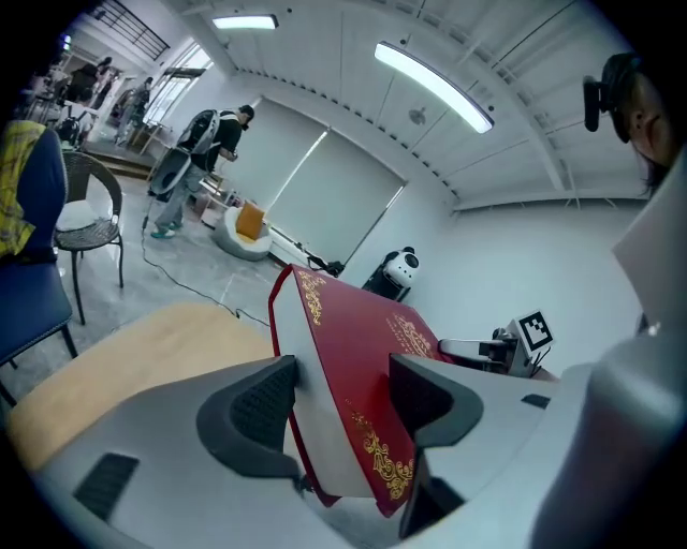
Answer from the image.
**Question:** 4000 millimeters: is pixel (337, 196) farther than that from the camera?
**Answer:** Nope

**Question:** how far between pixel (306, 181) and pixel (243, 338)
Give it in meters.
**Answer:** 2.803 meters

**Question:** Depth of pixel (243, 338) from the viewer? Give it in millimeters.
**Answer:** 546 millimeters

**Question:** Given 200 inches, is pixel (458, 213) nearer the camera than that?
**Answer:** Yep

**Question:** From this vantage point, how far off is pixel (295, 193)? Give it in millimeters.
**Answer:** 2608 millimeters

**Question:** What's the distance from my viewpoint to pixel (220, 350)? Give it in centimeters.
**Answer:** 43.8 centimeters

